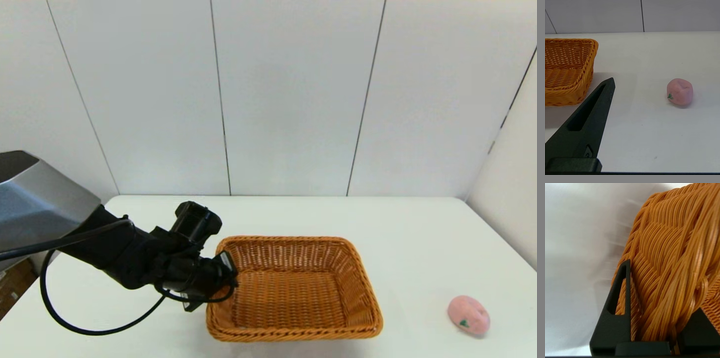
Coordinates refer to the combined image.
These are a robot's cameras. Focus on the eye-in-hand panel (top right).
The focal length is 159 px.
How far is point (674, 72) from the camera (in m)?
0.460
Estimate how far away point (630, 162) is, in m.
0.285
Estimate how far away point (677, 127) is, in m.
0.334
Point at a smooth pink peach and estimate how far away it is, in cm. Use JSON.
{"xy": [680, 92], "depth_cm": 35.3}
